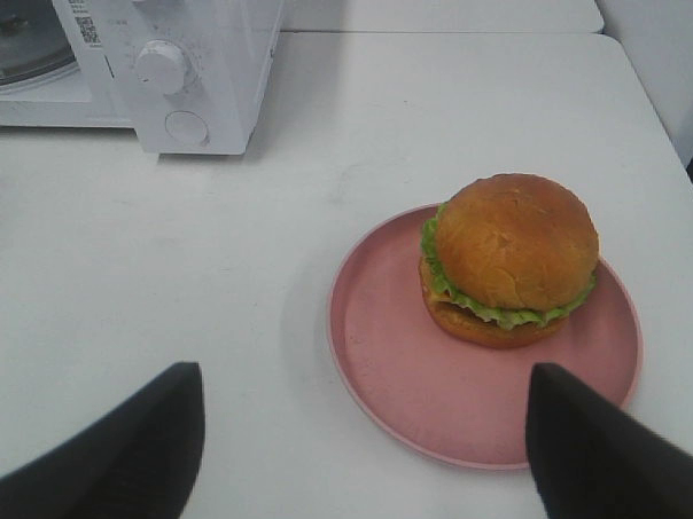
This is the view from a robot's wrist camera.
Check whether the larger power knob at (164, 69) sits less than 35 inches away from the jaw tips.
yes
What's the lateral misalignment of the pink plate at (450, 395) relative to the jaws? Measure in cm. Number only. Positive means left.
-5.8
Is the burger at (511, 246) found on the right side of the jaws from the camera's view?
yes
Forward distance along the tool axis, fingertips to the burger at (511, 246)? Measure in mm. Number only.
214
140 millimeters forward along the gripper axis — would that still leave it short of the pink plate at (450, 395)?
yes
